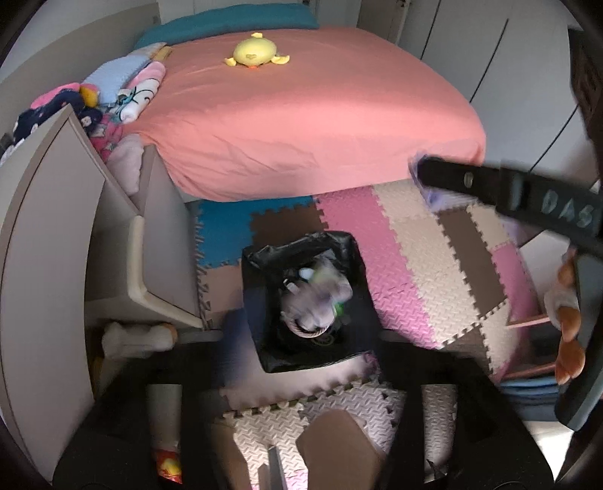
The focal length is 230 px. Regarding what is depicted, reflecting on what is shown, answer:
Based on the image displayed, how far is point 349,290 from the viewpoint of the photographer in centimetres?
70.8

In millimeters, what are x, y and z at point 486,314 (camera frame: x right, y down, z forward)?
(825, 327, 770)

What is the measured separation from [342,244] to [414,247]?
1.413ft

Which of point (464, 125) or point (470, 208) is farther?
point (470, 208)

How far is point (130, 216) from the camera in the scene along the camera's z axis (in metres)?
0.411

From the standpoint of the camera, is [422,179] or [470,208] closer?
[422,179]

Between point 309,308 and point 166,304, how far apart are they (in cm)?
41.0

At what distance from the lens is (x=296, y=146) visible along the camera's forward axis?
71.3cm

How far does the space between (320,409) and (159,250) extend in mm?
670

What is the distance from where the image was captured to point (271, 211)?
0.940m

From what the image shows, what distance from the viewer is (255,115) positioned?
599mm

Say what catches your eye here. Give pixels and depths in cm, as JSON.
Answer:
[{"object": "foam mat", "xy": [426, 271], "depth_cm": 85.3}]

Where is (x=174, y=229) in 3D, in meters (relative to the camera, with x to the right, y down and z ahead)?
(-0.402, -0.040, 0.655)

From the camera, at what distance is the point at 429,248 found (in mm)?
907

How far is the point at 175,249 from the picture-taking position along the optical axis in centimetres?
63.6

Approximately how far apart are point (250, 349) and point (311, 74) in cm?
99.2

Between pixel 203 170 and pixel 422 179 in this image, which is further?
pixel 203 170

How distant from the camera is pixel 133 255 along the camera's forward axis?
0.383 metres
